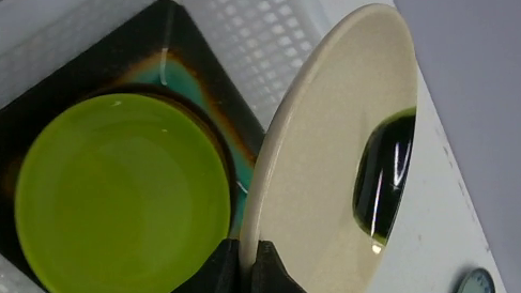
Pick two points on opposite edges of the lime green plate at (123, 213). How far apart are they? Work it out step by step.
True size ≈ 13.5 cm
Edge pixels: (31, 266), (206, 135)
Size in pixels = √((206 - 31)² + (266 - 135)²) = 219 px
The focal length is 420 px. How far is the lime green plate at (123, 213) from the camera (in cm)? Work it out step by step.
Depth = focal length × true size / size in pixels = 420 × 13.5 / 219 = 25.9 cm
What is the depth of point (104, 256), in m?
0.259
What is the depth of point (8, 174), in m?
0.238
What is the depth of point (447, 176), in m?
0.635
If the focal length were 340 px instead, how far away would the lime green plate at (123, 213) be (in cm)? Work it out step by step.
Depth = focal length × true size / size in pixels = 340 × 13.5 / 219 = 21.0 cm
